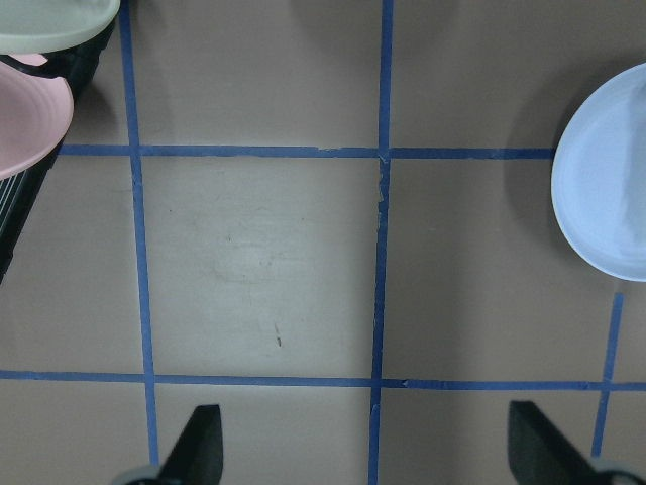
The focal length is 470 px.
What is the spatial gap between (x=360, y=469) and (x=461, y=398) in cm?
13.8

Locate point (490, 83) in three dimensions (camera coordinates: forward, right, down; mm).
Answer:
(432, 152, -149)

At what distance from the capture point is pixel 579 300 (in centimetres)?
47.5

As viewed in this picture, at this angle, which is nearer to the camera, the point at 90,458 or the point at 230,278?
the point at 230,278

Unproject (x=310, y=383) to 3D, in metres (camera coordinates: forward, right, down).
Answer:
(0.500, -0.016, 0.148)

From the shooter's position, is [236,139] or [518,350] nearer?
[236,139]

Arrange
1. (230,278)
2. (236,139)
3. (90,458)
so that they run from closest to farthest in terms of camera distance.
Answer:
(236,139), (230,278), (90,458)

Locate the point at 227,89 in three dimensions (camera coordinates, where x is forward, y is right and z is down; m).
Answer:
(0.438, -0.092, -0.145)

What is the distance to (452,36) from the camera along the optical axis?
16.70 inches

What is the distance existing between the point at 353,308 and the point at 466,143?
0.643ft

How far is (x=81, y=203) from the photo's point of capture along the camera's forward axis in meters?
0.46

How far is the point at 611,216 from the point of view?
45.4 cm

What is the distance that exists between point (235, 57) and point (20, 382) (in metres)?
0.41

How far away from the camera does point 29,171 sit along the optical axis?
44.2 cm

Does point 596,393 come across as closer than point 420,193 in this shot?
No

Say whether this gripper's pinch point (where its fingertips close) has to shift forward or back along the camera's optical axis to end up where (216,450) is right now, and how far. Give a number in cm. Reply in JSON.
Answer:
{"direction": "back", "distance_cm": 2.0}

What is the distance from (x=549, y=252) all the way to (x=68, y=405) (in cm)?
53.3

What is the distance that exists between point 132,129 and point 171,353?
230 millimetres

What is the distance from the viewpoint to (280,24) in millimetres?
425

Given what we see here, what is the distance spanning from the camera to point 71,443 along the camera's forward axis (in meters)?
0.52

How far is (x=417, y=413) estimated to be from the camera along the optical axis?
1.655 feet

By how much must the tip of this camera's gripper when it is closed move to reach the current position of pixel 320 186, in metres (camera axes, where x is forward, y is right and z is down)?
(0.295, -0.018, -0.114)

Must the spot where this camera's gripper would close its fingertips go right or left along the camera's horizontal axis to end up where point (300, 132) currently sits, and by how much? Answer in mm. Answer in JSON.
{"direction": "left", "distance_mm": 37}

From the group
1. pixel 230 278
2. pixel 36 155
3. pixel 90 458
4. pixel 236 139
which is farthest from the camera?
pixel 90 458

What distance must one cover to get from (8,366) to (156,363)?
0.16m

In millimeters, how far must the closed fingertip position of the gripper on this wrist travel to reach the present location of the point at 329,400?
360

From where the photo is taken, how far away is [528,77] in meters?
0.43
